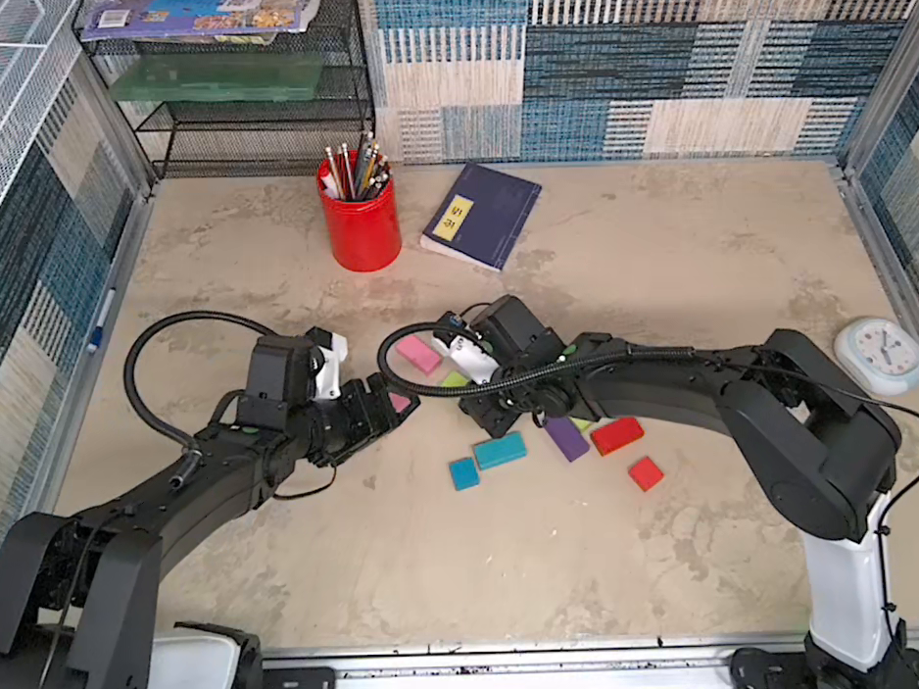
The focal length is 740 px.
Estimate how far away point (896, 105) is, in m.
1.152
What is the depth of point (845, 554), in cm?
55.2
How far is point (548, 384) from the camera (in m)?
0.726
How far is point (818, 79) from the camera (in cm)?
115.8
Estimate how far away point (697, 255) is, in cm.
114.0
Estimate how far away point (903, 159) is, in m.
1.146
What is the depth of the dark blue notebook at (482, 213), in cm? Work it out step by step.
Edges: (438, 195), (525, 231)
Physical span: about 15.0 cm
Span in pixels = sqrt((525 - 438)^2 + (231 - 195)^2) = 94 px
Distance = focal length * physical span / span in pixels = 740 * 15.0 / 94 = 118.1 cm
